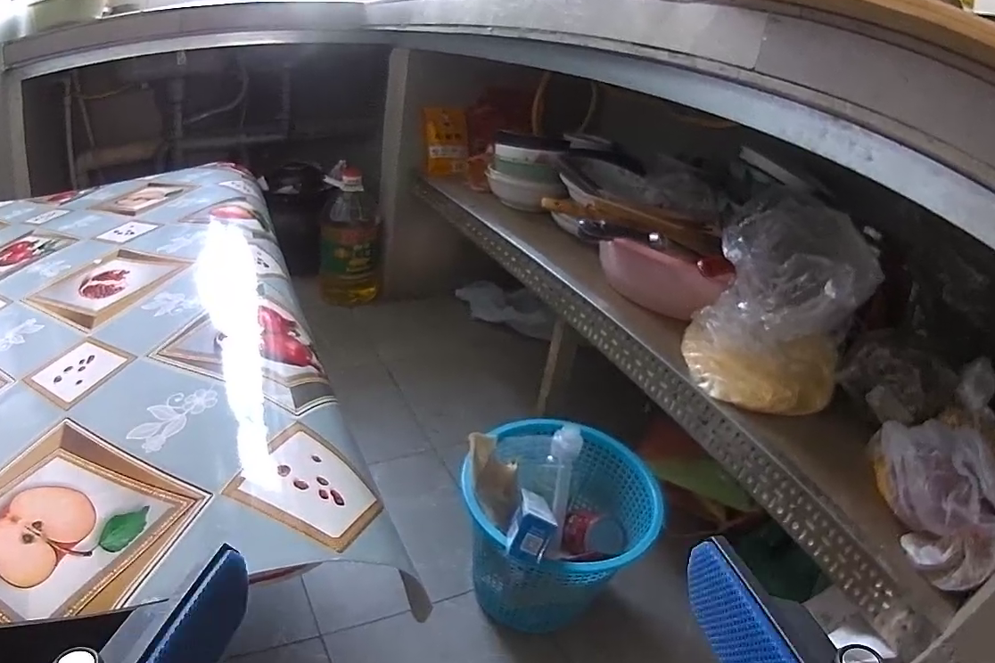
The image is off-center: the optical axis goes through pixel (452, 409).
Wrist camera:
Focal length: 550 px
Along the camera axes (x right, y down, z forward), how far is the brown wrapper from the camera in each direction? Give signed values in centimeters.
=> [2.2, 9.4, 68.6]
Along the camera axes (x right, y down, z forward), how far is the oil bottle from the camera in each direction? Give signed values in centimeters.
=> [-29.6, -38.5, 128.7]
